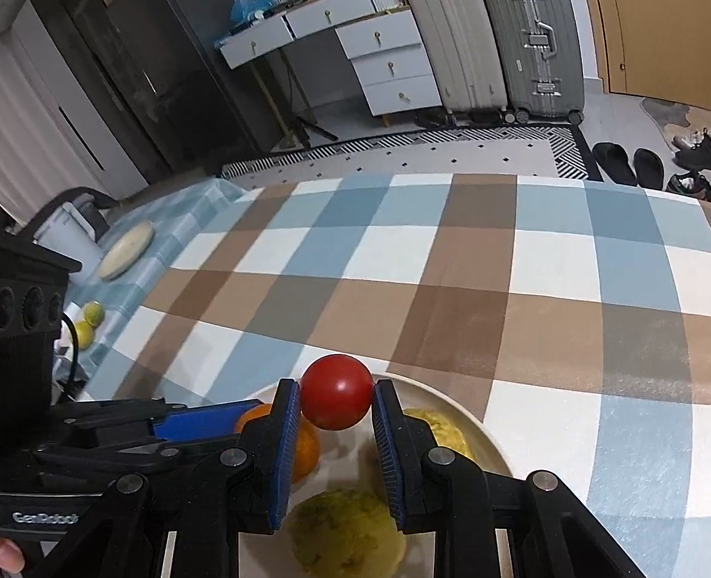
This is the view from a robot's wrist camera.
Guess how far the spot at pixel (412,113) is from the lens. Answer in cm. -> About 154.3 centimetres
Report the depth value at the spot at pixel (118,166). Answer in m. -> About 2.396 metres
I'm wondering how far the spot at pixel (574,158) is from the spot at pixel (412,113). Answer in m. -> About 0.834 metres
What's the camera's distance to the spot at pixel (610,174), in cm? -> About 88.9 centimetres
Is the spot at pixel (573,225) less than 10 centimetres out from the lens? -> No
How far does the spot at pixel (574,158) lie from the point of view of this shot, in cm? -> About 100.2 centimetres
